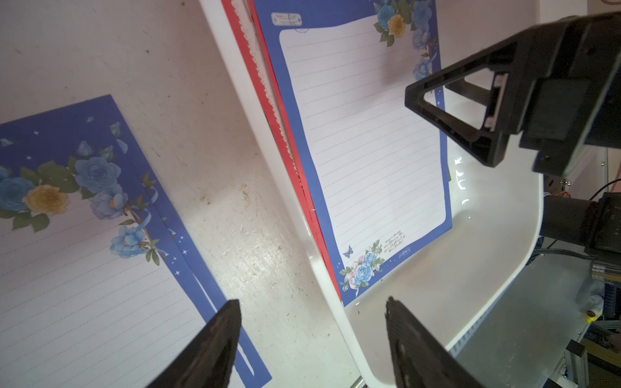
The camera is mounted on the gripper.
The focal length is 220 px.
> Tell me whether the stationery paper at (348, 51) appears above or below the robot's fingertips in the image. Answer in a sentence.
The stationery paper at (348, 51) appears above the robot's fingertips in the image.
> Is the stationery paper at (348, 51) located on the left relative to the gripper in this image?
no
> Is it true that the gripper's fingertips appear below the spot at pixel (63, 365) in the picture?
No.
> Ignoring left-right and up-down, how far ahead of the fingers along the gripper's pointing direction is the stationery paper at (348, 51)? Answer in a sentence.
The along-axis distance from the fingertips to the stationery paper at (348, 51) works out to 15.1 centimeters.
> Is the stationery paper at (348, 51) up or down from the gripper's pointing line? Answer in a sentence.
In the end effector's frame, pointing straight at the stationery paper at (348, 51) requires the gripper to move up.
